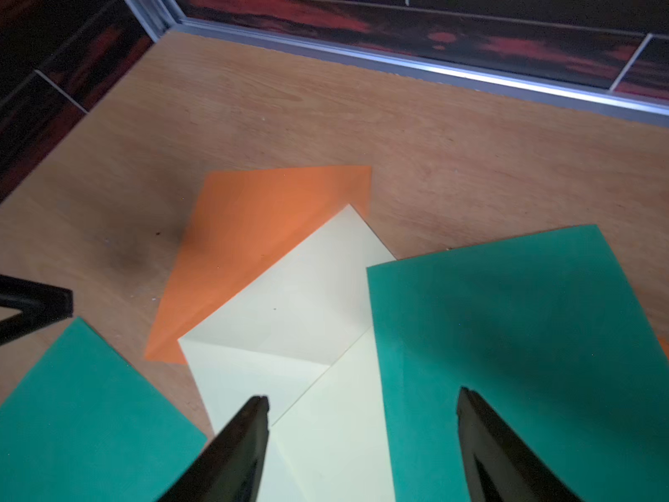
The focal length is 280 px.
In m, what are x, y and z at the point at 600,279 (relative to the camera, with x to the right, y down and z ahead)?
(0.198, 0.020, 0.194)

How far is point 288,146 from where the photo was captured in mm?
321

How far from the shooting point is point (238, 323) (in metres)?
0.252

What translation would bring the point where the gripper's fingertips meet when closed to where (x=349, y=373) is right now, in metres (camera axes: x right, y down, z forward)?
(0.004, 0.036, 0.118)

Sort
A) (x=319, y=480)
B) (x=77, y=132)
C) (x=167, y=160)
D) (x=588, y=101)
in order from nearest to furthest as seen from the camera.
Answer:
(x=319, y=480), (x=588, y=101), (x=167, y=160), (x=77, y=132)

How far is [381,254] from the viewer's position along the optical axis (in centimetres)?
24.4

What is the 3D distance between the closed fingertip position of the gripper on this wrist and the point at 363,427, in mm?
123

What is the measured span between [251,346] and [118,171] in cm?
29.1

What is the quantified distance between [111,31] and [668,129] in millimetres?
754

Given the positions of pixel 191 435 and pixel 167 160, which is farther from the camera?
pixel 167 160

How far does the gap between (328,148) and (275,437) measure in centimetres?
25.3

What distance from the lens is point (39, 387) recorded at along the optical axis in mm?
276

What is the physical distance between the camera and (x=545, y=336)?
0.190 metres

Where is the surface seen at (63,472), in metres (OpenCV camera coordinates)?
(-0.211, 0.162, 0.240)

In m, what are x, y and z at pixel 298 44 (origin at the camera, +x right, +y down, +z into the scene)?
(-0.049, -0.271, 0.399)

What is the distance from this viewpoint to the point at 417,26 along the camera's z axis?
1.041 feet

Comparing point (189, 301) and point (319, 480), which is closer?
point (319, 480)

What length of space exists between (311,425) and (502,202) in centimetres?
22.9

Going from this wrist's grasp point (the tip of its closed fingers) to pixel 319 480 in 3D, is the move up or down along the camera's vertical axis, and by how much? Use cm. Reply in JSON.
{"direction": "down", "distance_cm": 9.5}

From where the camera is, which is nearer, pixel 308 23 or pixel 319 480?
pixel 319 480

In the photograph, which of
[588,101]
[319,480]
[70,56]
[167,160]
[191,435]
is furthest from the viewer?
[70,56]

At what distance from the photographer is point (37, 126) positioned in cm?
46.2

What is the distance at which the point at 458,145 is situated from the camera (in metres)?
0.268

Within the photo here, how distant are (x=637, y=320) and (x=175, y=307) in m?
0.370

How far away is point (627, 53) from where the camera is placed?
0.237 meters

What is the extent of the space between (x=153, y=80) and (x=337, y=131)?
1.039ft

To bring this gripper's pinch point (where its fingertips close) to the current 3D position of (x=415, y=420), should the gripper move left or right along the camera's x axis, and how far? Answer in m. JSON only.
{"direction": "right", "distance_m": 0.048}
